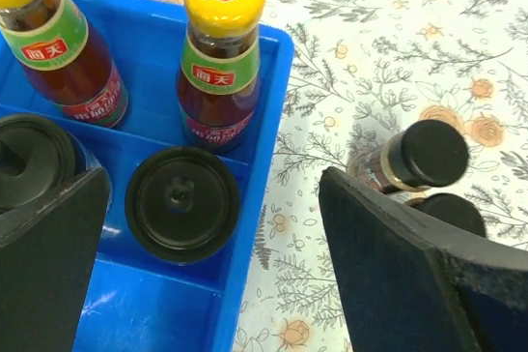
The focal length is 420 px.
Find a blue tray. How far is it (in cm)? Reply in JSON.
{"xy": [162, 306], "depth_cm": 30.7}
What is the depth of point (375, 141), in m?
0.35
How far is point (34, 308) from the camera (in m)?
0.09
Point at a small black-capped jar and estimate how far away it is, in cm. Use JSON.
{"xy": [418, 162], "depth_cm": 24.1}
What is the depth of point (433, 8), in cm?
39.0
